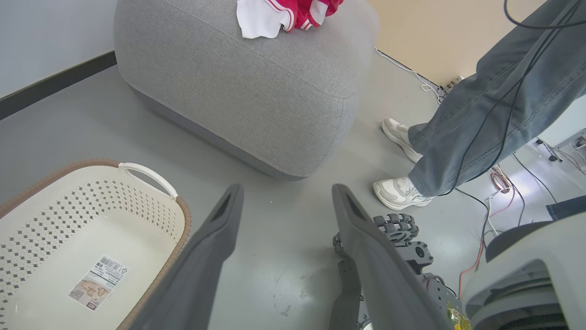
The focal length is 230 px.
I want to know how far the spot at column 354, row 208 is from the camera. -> 9.1 cm
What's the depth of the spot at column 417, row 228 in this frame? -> 49.3 cm
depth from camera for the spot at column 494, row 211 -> 98.4 cm
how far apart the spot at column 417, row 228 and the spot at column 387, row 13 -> 146.6 cm
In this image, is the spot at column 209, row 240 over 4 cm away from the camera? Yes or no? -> Yes
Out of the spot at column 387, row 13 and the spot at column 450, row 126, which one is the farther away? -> The spot at column 387, row 13
